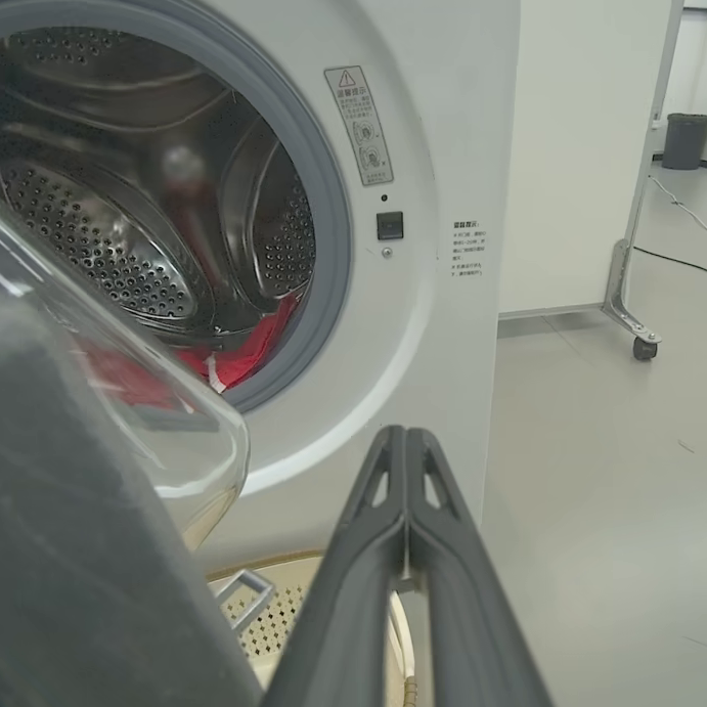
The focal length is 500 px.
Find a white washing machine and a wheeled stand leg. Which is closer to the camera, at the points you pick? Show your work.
White washing machine: pixel (376, 78), depth ≈ 32.8 cm
Wheeled stand leg: pixel (644, 339), depth ≈ 110.5 cm
Comparison: 32.8 < 110.5
Closer to the camera: white washing machine
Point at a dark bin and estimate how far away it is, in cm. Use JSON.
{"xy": [689, 126], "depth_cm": 279.5}
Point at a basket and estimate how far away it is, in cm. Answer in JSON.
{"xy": [289, 574], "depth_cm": 52.2}
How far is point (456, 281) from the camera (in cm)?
41.6
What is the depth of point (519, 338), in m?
1.234
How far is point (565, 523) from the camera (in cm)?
73.3
